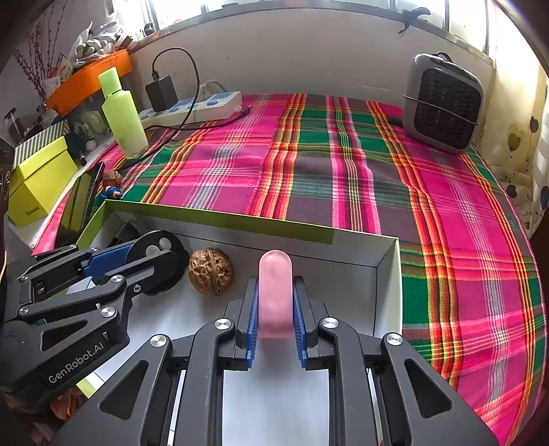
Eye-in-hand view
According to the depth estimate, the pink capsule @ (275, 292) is 4 in from the camera.
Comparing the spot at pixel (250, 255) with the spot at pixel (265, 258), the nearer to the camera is the spot at pixel (265, 258).
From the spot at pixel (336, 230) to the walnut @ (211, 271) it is 3 in.
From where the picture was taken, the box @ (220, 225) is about 5 in away.
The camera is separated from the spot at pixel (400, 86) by 13 in.
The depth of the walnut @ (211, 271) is 5 in.
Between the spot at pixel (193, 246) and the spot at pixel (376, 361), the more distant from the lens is the spot at pixel (193, 246).
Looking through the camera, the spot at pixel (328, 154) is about 8 in away.
